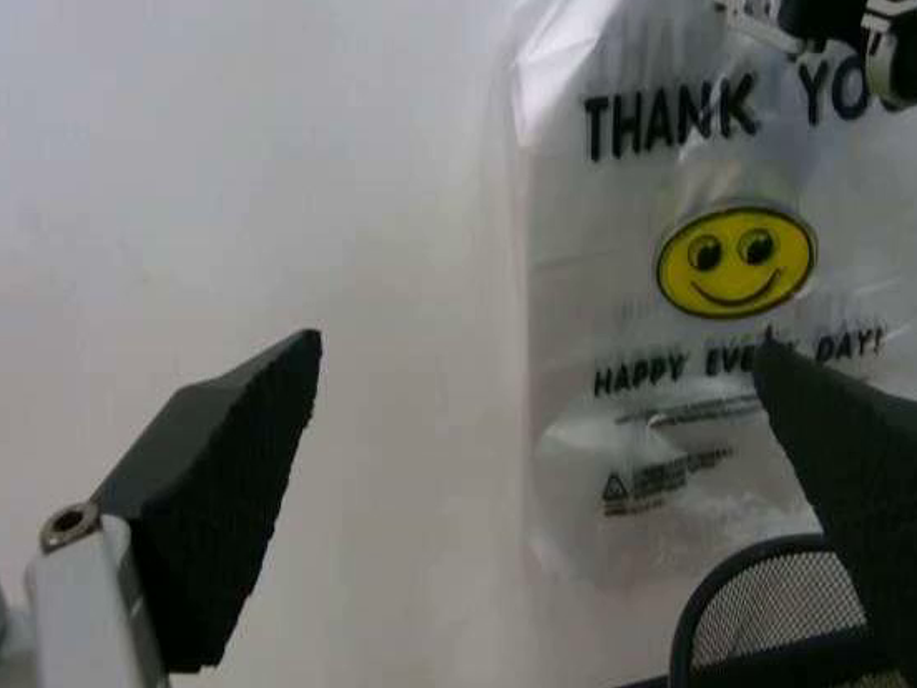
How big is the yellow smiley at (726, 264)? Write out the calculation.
Physical size ~ 11.4 cm
Opposite edges: (656, 281), (813, 245)
Apparent size = sqrt((813 - 656)**2 + (281 - 245)**2) = 161 px
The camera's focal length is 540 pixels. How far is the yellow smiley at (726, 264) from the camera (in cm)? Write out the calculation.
Depth = focal length * physical size / apparent size = 540 * 11.4 / 161 = 38.2 cm
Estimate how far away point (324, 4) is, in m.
0.332
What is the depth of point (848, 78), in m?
0.359
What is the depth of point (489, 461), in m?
0.424
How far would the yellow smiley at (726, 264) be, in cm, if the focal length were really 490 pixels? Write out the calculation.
Depth = focal length * physical size / apparent size = 490 * 11.4 / 161 = 34.7 cm
